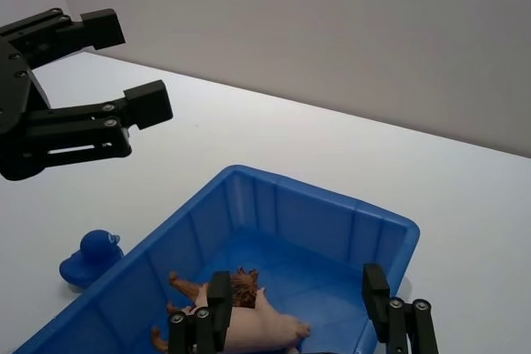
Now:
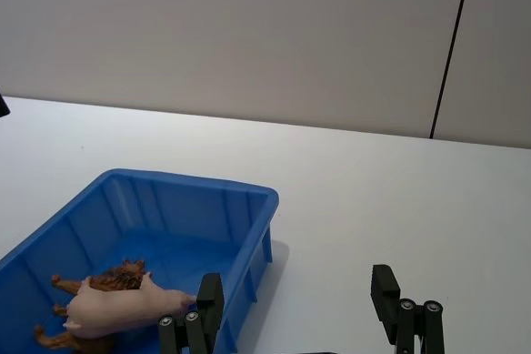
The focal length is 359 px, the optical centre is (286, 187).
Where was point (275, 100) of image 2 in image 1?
[403, 101]
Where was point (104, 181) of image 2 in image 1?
[226, 178]
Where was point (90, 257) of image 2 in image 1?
[203, 253]
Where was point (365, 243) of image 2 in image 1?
[504, 297]
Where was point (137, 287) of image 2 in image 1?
[252, 304]
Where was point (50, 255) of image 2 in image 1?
[170, 250]
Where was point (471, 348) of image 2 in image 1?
out of view
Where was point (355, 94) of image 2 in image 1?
[503, 107]
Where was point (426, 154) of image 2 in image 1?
out of view
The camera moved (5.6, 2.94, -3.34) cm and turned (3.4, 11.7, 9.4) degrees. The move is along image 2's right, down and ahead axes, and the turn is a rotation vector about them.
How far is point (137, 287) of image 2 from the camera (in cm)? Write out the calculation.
Match in image 1: (252, 304)
Lens distortion: small
With the camera's turn undone = (252, 304) rotated by (-3.4, -11.7, -9.4) degrees = (197, 343)
Parallax in x = 197 − 137 = 60 px
Pixels from centre = 197 − 286 = -89 px
Depth = (focal length × move right − pixels from centre × move ahead) / parallax = (359 × 5.6 − (-89) × (-3.34)) / 60 = (2010.4 − 297.26) / 60 = 1713.14 / 60 = 28.6 cm
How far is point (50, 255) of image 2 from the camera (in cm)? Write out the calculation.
Match in image 1: (170, 250)
Lens distortion: small
With the camera's turn undone = (170, 250) rotated by (-3.4, -11.7, -9.4) degrees = (95, 306)
Parallax in y = 306 − 255 = 51 px
Pixels from centre = 306 − 187 = 119 px
Depth = (focal length × move down − pixels from centre × move ahead) / parallax = (359 × 2.94 − 119 × (-3.34)) / 51 = (1055.46 − (-397.46)) / 51 = 1452.92 / 51 = 28.5 cm
